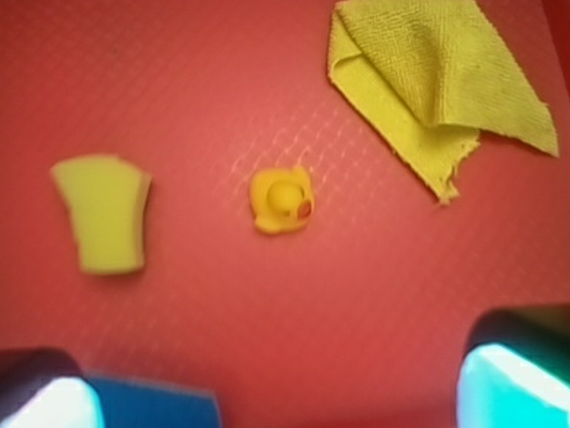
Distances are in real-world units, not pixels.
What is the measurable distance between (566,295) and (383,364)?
0.10 m

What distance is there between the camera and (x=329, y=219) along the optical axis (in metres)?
0.25

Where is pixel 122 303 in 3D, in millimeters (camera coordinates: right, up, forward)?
(-82, -45, 245)

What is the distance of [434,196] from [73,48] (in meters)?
0.21

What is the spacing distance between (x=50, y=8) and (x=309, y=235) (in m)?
0.20

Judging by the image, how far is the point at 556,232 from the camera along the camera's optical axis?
0.26 m

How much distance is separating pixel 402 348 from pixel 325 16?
184 mm

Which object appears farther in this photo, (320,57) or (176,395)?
(320,57)

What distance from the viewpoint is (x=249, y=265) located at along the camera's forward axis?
248 mm

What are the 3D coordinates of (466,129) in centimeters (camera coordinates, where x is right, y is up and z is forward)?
(9.8, 4.5, 25.5)

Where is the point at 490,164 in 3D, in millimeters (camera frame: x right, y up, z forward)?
(111, 27, 258)

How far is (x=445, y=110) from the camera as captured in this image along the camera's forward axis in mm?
226

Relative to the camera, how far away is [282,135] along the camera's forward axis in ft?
0.84

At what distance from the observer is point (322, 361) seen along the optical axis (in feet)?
0.80

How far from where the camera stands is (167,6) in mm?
264

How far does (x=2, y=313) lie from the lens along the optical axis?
0.795 feet

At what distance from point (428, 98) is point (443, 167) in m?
0.04

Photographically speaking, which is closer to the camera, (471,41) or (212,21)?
(471,41)

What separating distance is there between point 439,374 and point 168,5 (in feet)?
0.81

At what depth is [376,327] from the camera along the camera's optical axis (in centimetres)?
24.6
